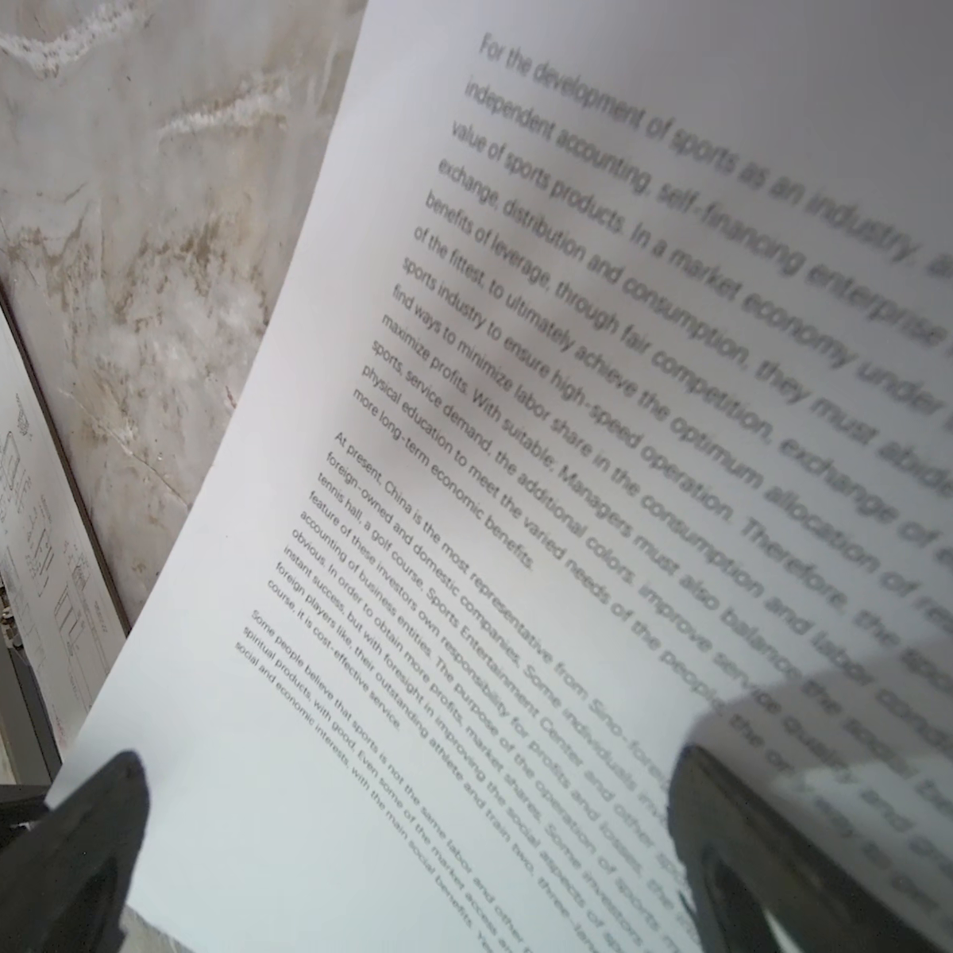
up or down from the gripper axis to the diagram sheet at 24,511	down
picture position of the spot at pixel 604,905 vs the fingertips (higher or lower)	lower
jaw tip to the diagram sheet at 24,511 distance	14.3 in
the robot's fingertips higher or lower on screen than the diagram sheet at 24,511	lower
